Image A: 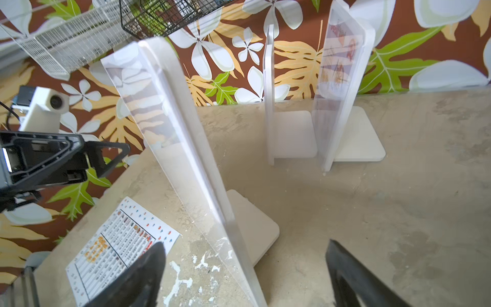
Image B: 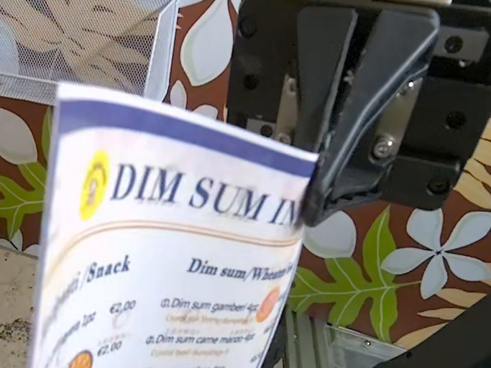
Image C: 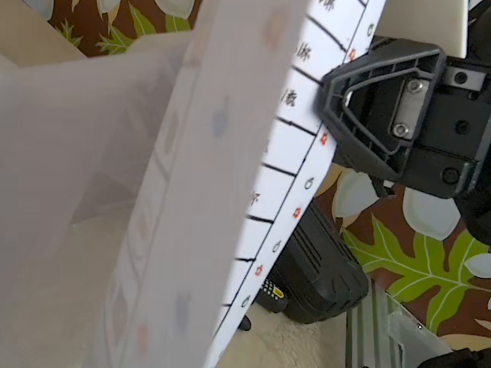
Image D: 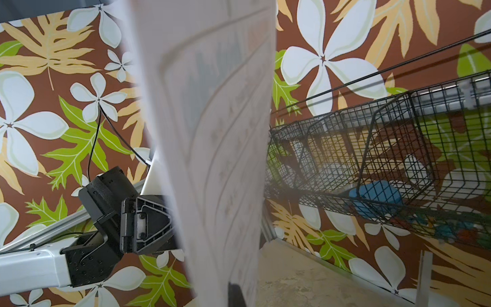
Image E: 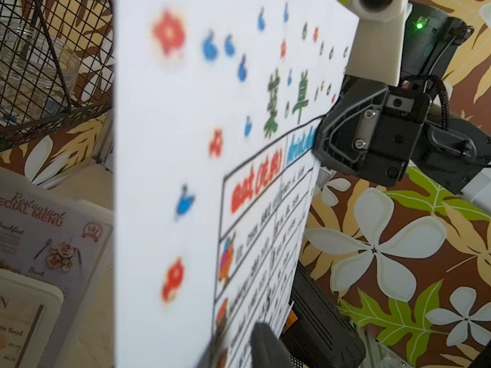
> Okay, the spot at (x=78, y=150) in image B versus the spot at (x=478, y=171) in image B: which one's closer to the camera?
The spot at (x=78, y=150) in image B.
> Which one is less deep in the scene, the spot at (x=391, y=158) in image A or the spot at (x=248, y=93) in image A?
The spot at (x=391, y=158) in image A.
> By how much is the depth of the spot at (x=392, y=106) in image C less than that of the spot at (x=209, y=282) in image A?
2.0 in.
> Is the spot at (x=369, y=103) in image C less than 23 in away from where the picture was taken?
Yes.
